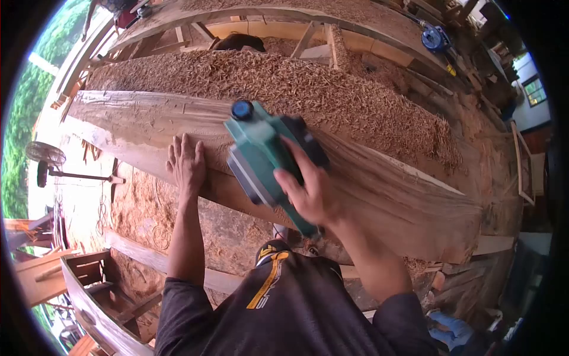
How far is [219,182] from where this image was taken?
0.438 meters

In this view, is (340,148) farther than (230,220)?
No

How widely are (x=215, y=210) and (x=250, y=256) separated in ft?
1.538

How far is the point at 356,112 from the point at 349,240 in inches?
15.74

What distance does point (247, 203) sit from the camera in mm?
433

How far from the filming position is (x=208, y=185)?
437 mm

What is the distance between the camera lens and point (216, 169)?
1.427 ft

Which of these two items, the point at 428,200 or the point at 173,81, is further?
the point at 173,81

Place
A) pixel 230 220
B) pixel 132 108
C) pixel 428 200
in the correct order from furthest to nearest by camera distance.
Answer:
pixel 230 220
pixel 132 108
pixel 428 200

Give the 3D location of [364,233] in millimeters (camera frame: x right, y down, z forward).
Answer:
(133, 83, 259)

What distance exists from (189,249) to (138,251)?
1.536 meters

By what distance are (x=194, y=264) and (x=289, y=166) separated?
0.938 ft

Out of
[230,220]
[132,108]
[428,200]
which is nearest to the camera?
[428,200]

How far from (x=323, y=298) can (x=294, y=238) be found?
3.699 feet

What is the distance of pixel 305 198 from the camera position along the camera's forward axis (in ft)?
0.840

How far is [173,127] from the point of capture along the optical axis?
449 millimetres

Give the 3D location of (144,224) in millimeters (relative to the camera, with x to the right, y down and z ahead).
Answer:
(-1356, 431, 1402)

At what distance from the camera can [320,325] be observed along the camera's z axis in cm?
21.9

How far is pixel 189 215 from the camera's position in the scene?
361 mm

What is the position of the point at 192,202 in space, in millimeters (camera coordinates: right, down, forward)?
(-199, 49, 374)

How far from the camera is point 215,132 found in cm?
44.5

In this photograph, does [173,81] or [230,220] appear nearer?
[173,81]

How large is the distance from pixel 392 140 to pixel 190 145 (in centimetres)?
59.3
